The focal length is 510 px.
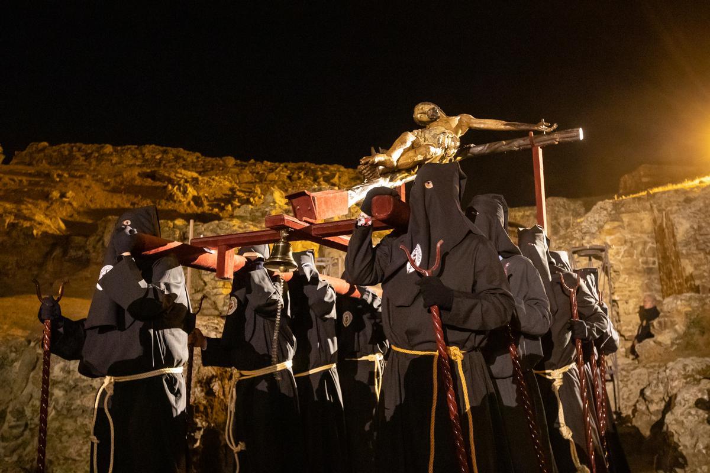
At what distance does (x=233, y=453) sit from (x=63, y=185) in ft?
53.3

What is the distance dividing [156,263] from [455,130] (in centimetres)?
338

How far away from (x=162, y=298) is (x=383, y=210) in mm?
1802

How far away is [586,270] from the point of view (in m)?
5.05

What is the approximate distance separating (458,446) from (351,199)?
2.58 meters

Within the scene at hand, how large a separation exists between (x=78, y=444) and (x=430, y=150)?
22.9 feet

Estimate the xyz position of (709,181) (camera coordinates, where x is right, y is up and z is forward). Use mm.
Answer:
(12544, 1935, 18062)

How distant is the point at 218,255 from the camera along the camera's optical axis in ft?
13.9

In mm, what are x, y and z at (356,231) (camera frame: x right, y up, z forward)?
(9, 30, 3014)

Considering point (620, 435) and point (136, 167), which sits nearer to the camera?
point (620, 435)

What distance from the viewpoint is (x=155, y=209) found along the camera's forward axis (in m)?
4.12

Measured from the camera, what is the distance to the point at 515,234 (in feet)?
61.3

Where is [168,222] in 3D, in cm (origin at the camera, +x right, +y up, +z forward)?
(-481, 37, 1320)

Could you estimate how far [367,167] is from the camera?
16.4 feet

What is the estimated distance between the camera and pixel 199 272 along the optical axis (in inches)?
461

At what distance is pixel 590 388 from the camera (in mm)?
4891

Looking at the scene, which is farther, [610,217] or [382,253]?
[610,217]

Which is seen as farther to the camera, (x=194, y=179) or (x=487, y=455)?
(x=194, y=179)

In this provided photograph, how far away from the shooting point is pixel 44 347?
359cm

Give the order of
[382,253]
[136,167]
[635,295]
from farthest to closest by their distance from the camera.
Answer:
1. [136,167]
2. [635,295]
3. [382,253]

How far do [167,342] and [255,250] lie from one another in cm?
159

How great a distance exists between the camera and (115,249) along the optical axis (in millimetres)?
3783

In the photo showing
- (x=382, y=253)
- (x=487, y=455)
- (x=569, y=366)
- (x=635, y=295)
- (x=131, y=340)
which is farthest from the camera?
(x=635, y=295)
